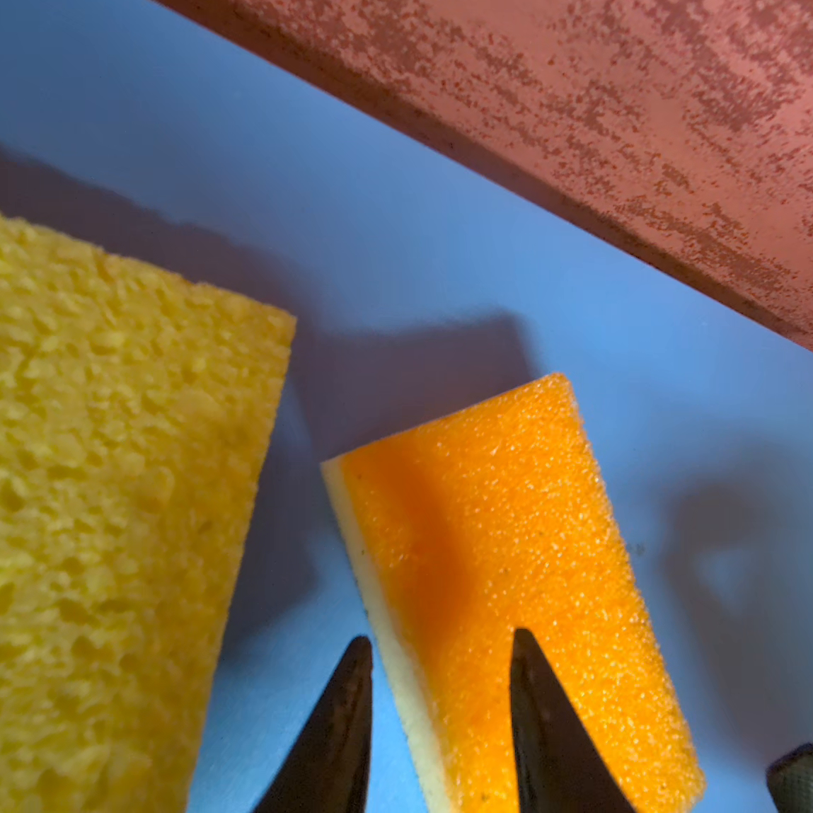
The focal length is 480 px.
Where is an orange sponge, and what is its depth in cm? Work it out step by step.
Location: (473, 507)
Edges: (387, 672), (636, 587)
Size in pixels = √((636 − 387)² + (672 − 587)²) = 263 px
Physical size ≈ 6.5 cm
Depth = focal length × physical size / size in pixels = 480 × 6.5 / 263 = 11.9 cm
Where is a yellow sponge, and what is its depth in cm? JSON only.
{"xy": [25, 398], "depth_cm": 7.9}
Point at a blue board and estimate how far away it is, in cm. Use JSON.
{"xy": [15, 83], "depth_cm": 10.0}
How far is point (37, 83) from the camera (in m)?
0.10
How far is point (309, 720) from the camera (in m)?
0.07
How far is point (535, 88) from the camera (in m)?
0.20
